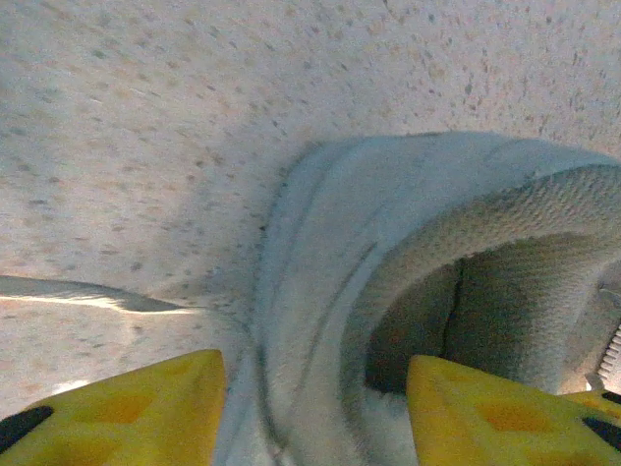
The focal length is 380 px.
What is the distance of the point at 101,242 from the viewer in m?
0.150

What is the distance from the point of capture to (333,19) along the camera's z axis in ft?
0.545

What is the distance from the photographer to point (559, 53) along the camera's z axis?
0.687 ft

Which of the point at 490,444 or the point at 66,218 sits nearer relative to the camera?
the point at 490,444

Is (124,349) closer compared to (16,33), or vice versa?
(16,33)

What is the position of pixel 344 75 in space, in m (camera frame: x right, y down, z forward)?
(0.015, -0.071, 0.172)

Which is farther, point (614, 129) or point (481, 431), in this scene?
point (614, 129)

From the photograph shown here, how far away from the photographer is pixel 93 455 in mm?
61

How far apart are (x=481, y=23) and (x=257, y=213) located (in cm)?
14.8

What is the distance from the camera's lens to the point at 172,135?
153mm

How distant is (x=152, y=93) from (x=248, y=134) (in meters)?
0.040

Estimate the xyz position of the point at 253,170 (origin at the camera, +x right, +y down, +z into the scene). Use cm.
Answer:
(-2.5, -2.7, 16.5)

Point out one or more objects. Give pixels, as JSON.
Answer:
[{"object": "loose lace", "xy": [84, 293]}, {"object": "heel wall", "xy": [320, 293]}]

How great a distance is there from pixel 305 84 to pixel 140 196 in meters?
0.084

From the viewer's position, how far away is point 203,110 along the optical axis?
155 millimetres

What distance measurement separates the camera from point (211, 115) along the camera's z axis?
15.6 centimetres

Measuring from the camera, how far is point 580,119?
222mm

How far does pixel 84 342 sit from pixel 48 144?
79mm
